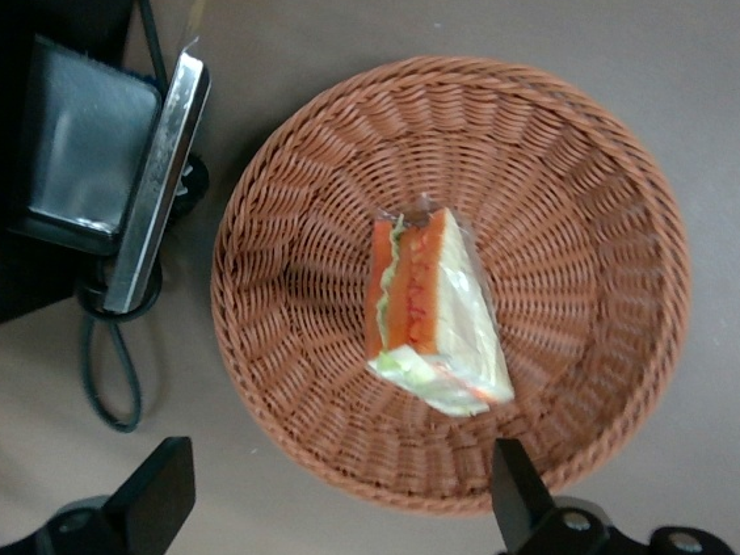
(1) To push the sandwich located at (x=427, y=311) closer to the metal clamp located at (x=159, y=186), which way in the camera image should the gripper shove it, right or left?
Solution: left
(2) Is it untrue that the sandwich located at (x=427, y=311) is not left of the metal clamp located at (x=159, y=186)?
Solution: no
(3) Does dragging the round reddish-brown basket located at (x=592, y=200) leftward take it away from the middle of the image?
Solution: no
